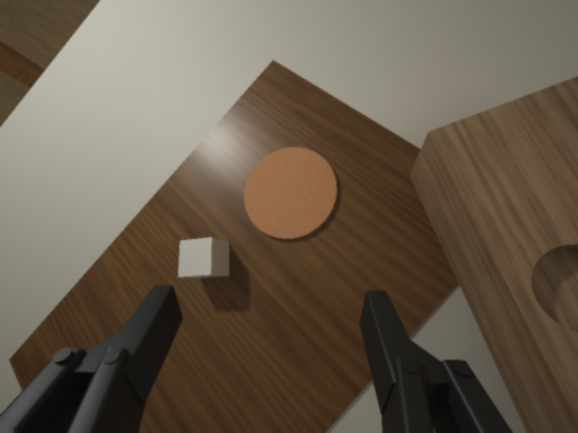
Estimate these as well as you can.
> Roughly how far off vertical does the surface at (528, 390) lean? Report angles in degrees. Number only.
0
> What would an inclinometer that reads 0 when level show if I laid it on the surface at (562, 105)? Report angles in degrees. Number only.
0
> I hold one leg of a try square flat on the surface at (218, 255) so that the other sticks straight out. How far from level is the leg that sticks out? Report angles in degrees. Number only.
0
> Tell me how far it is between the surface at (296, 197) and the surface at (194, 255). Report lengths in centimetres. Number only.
10
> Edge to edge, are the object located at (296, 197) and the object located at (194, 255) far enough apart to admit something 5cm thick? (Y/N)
N
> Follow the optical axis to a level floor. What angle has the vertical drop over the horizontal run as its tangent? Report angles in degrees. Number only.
70
